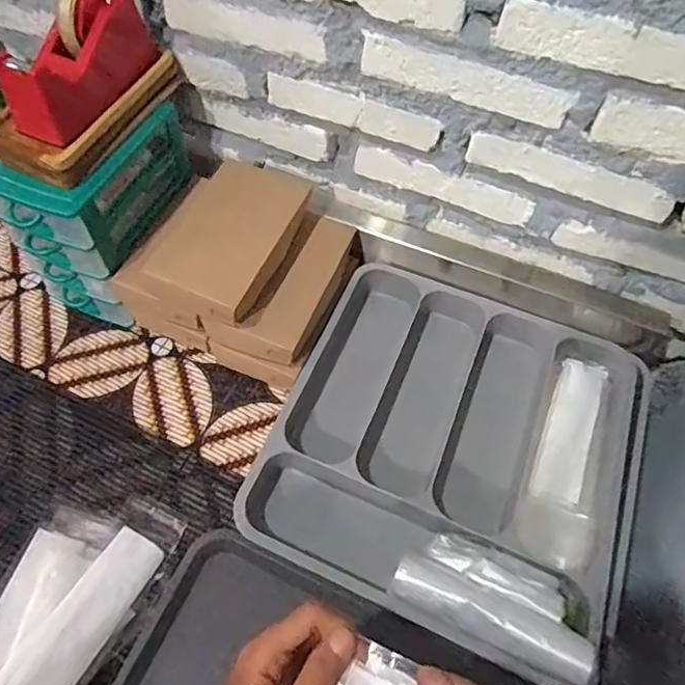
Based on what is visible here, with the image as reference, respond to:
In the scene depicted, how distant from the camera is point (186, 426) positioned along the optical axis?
63.9cm

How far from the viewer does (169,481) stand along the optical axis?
608 millimetres

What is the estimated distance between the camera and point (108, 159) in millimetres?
551

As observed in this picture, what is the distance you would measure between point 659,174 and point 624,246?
9.2cm

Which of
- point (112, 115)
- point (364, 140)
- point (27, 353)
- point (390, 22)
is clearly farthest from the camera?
point (27, 353)

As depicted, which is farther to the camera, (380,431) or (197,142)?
(197,142)

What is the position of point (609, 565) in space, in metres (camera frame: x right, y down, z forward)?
(0.232, 0.191, 0.542)

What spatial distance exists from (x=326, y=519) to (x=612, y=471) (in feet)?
0.930

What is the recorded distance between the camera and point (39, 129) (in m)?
0.509

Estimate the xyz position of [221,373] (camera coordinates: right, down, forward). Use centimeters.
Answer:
(-14.2, 3.2, 67.3)

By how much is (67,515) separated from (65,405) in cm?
12.7

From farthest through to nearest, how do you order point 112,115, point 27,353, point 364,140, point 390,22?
point 27,353 > point 364,140 > point 112,115 > point 390,22

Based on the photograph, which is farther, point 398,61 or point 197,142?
point 197,142

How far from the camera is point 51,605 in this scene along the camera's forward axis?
1.678 feet

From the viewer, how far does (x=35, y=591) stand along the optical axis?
519 mm

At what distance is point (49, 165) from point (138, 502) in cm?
33.9

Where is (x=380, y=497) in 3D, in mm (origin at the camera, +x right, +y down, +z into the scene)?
(34, 143, 568)

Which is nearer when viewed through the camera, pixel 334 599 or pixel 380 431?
pixel 334 599

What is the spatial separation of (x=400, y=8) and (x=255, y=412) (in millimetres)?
430

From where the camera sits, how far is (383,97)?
54.9cm

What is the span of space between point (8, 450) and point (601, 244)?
0.649 m

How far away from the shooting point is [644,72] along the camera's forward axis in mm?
439

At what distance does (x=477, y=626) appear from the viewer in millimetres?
470
